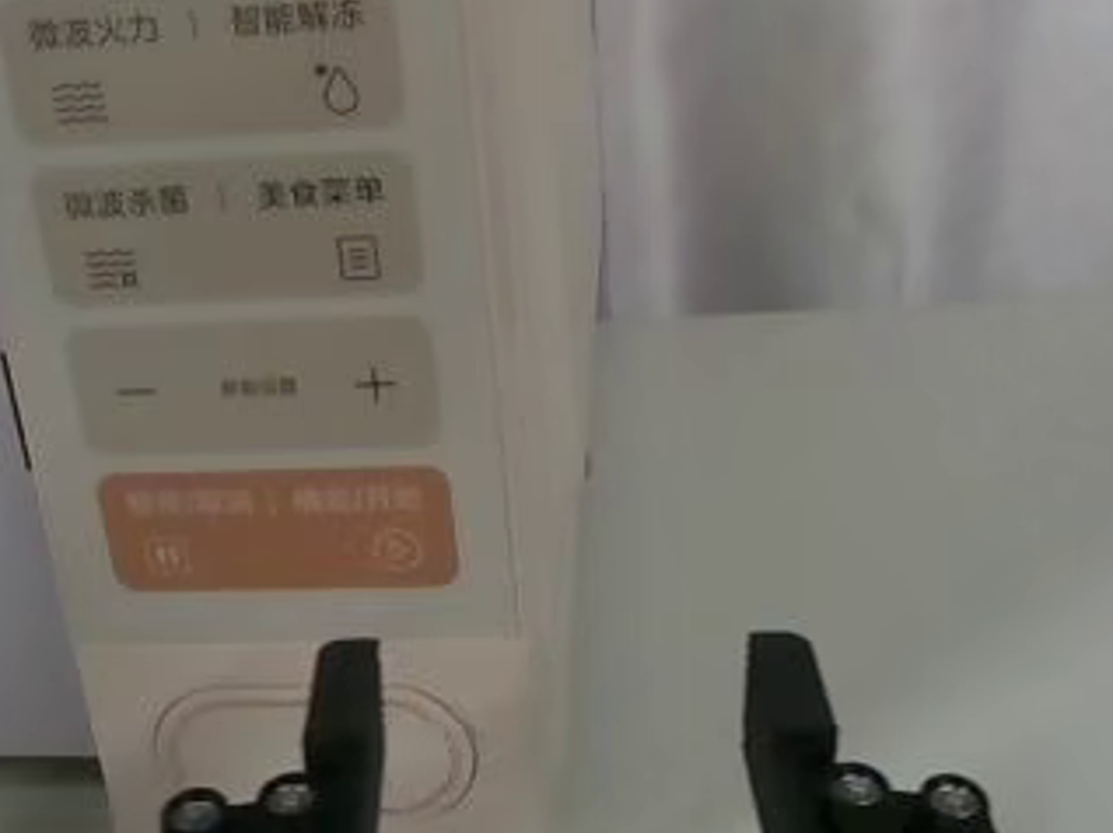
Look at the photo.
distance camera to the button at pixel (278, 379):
217 millimetres
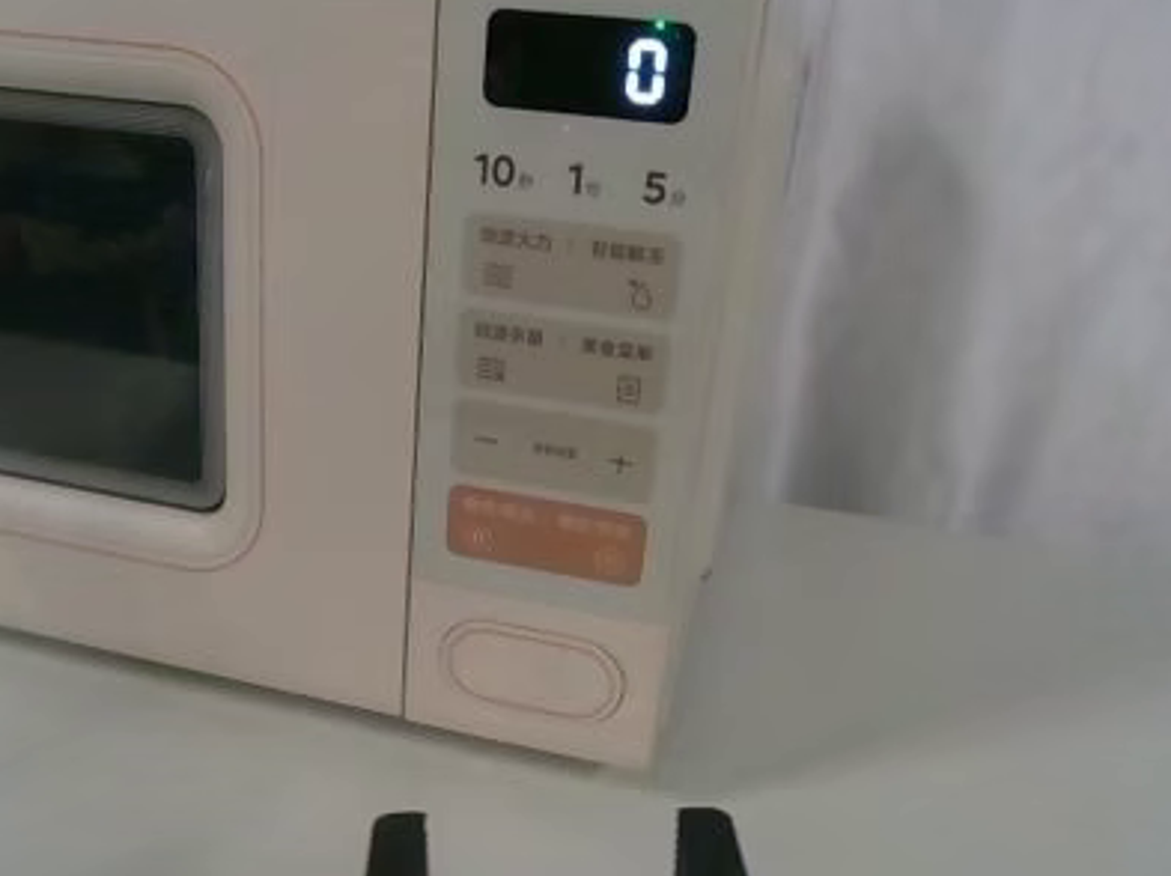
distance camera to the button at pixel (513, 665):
361 millimetres
